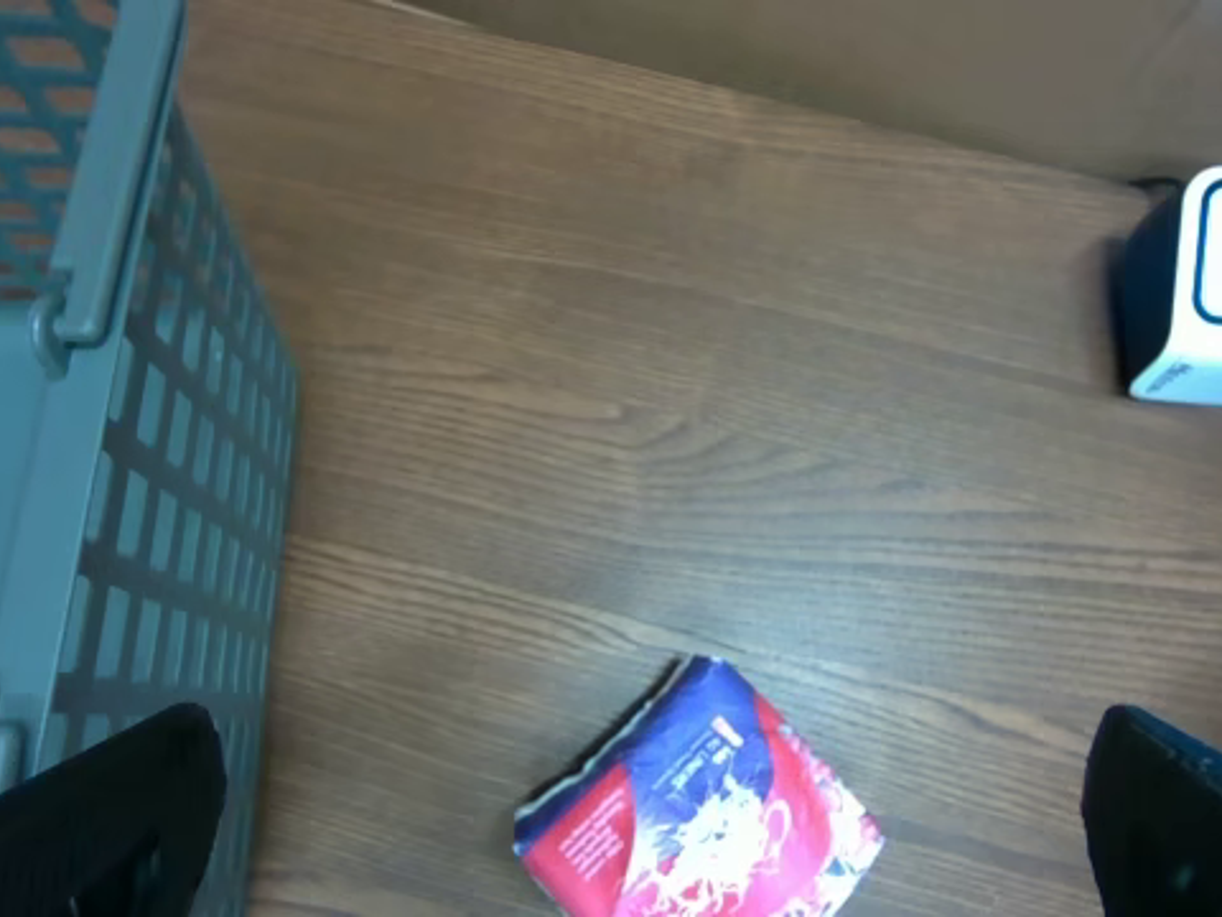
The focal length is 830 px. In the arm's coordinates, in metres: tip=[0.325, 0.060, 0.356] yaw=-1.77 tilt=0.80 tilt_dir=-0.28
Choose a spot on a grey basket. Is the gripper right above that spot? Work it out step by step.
Grey basket: at (62, 380)
Spot straight below the gripper: (577, 750)
Gap right in the picture ~ -0.138 m
Gap up in the picture ~ 0.088 m
Picture right, in the arm's axes = (cos(yaw), sin(yaw)) = (cos(-1.77), sin(-1.77)) = (-0.198, -0.980)
Picture up, in the arm's axes = (-sin(yaw), cos(yaw)) = (0.980, -0.198)
Move = gap right * picture right + gap up * picture up = -0.138 * (-0.198, -0.980) + 0.088 * (0.980, -0.198) = (0.114, 0.118) m
Target = tip + move = (0.325, 0.060) + (0.114, 0.118) = (0.439, 0.178) m
Length of the move = sqrt(0.114**2 + 0.118**2) = 0.164 m
Lined up (within 0.02 m)? 0.164 >= 0.02, so no
